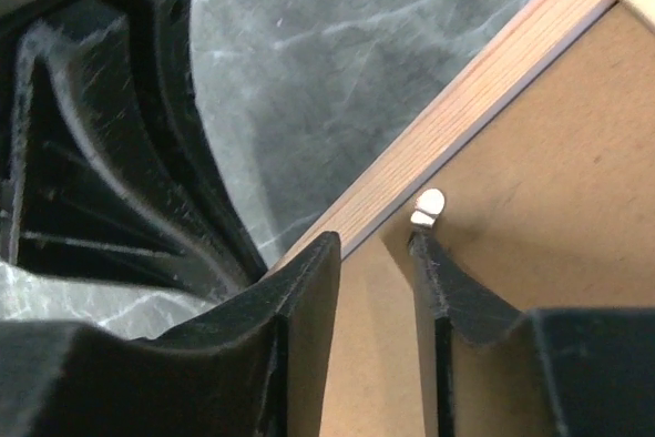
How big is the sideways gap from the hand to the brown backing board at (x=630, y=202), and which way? Right: 7 centimetres.
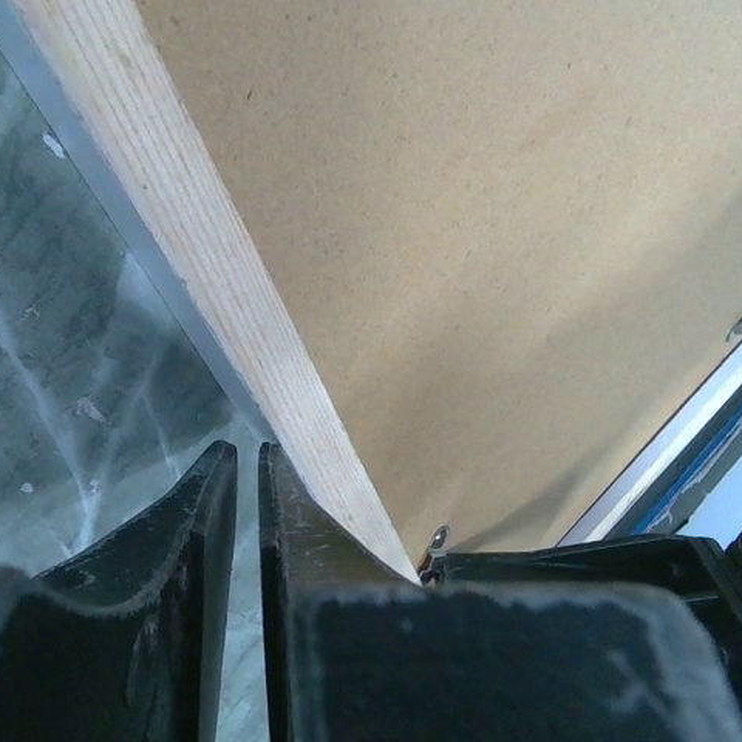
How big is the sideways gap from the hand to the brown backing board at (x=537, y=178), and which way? Right: 7 centimetres.
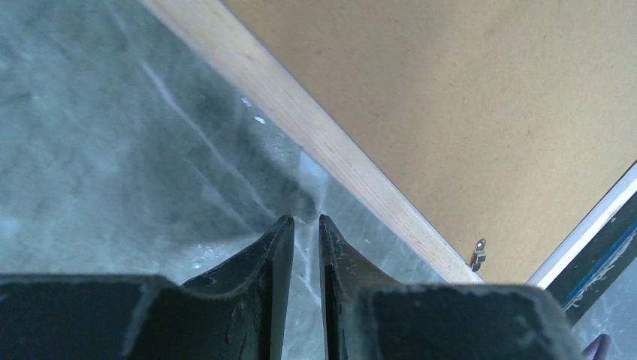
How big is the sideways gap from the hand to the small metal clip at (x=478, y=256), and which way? Right: 11 centimetres.
